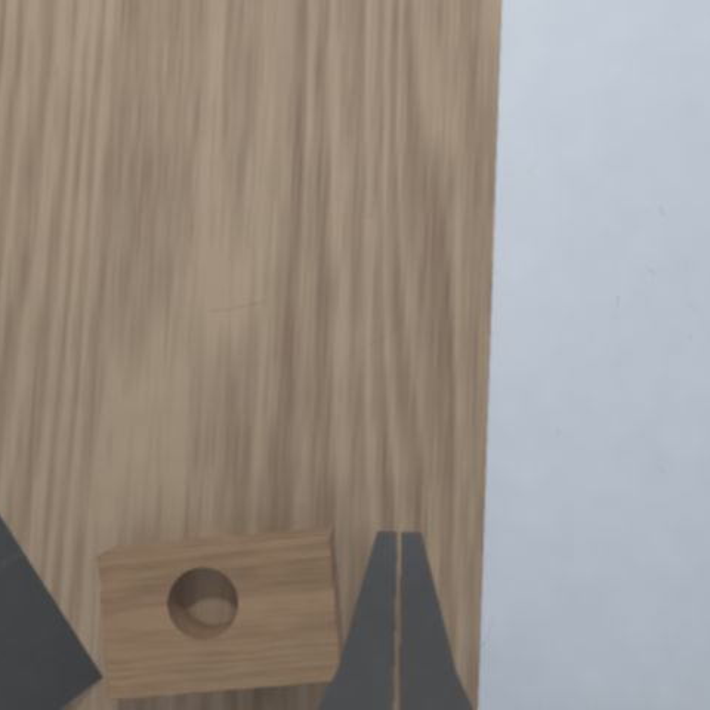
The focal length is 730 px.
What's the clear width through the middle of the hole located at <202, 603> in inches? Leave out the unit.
1
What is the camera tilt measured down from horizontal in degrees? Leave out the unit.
86
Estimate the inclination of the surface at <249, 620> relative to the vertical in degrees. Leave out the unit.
90
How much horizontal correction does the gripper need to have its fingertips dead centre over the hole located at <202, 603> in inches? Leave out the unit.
3
